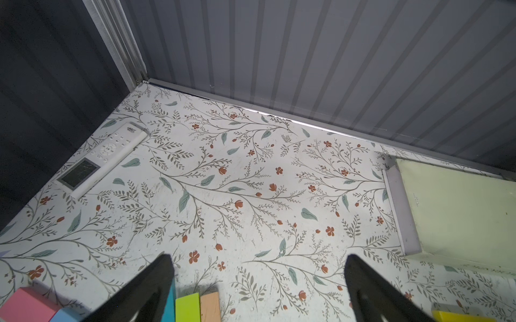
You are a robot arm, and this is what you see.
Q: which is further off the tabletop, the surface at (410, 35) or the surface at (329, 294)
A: surface at (410, 35)
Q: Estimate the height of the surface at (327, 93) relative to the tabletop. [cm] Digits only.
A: 6.0
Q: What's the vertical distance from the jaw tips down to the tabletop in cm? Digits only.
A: 21.4
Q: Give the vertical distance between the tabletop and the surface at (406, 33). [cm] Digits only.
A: 20.3
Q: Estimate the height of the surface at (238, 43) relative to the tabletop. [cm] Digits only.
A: 12.0
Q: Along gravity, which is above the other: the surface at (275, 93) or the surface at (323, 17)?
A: surface at (323, 17)
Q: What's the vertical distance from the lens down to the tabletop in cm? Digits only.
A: 32.1
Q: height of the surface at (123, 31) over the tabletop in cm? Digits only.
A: 9.6
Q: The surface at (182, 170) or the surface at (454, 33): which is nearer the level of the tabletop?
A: surface at (182, 170)
